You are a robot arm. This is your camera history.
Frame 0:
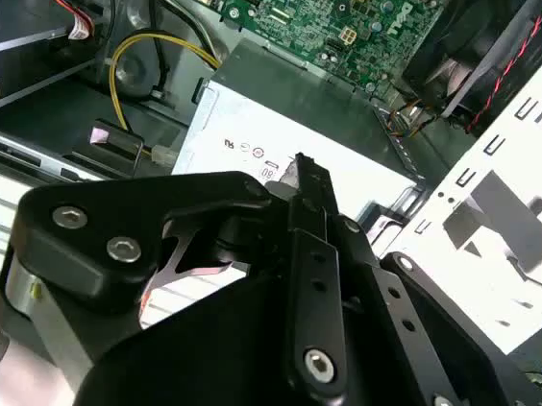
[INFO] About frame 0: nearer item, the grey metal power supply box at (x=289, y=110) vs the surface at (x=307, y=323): The surface at (x=307, y=323).
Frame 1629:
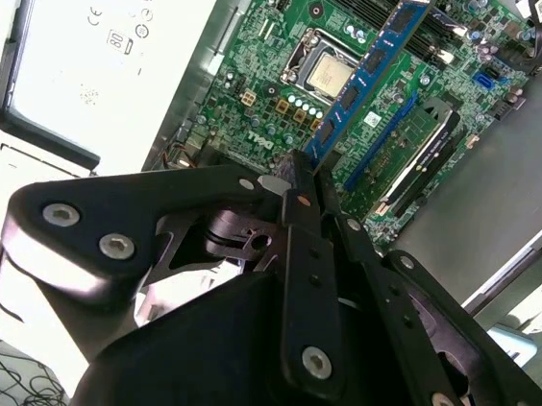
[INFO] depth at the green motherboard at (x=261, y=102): 35 centimetres.
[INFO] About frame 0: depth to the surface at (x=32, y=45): 24 centimetres.
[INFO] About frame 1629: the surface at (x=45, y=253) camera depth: 7 centimetres.
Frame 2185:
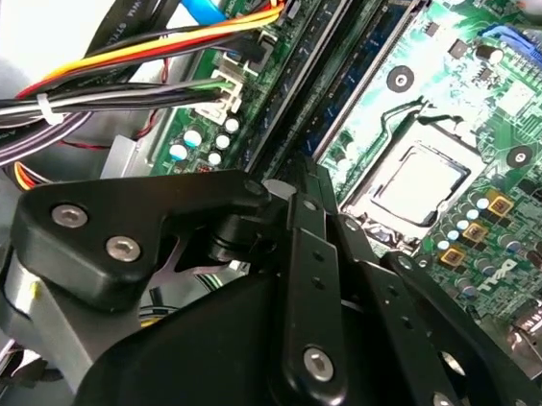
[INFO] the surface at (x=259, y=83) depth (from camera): 16 centimetres.
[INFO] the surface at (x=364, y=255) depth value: 11 centimetres.
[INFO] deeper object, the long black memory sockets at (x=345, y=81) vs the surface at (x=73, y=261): The long black memory sockets at (x=345, y=81).
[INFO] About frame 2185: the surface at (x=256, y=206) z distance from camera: 11 centimetres.
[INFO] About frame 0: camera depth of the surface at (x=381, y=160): 23 centimetres.
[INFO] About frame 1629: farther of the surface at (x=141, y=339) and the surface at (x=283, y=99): The surface at (x=283, y=99).
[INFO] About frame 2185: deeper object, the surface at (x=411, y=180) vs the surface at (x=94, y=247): The surface at (x=411, y=180).
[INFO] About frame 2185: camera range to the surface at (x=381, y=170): 18 centimetres.
